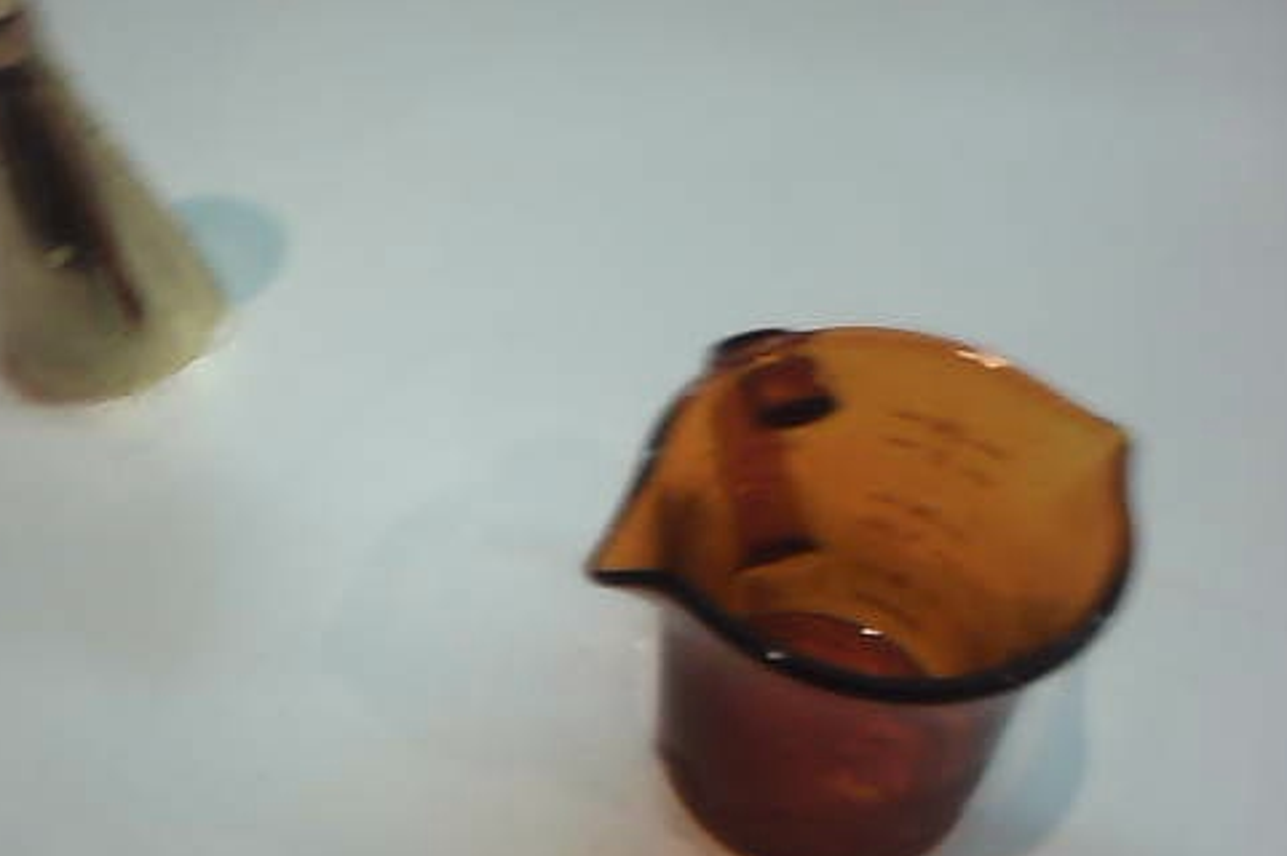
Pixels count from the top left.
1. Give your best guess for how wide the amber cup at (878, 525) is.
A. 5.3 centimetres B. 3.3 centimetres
A
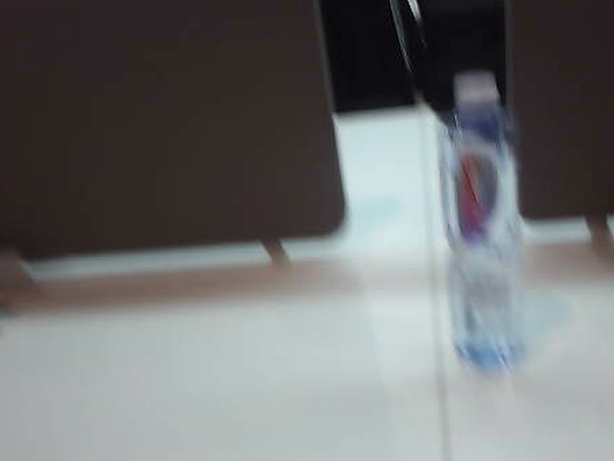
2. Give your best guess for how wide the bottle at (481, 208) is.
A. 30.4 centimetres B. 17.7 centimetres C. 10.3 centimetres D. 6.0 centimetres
D
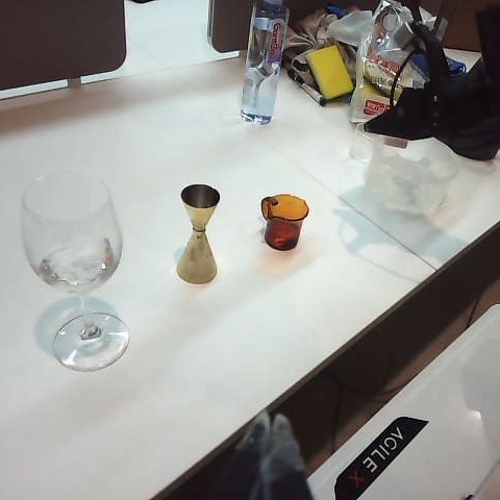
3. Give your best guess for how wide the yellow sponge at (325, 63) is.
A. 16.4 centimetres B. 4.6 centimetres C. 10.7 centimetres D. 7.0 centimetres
D
